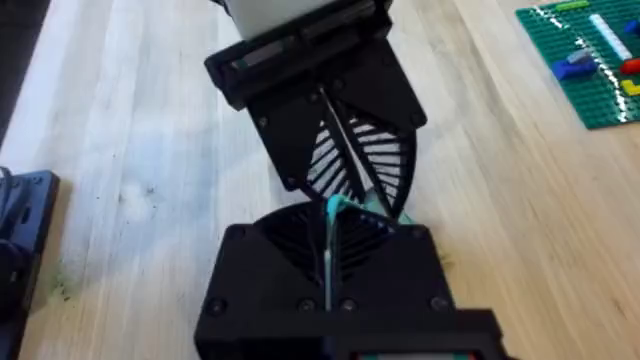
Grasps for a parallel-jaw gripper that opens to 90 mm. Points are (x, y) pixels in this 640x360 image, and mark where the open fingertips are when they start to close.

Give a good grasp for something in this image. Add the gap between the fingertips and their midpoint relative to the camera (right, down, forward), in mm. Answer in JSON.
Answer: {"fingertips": [[563, 52], [585, 85]], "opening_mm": 44, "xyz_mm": [241, -103, 353]}

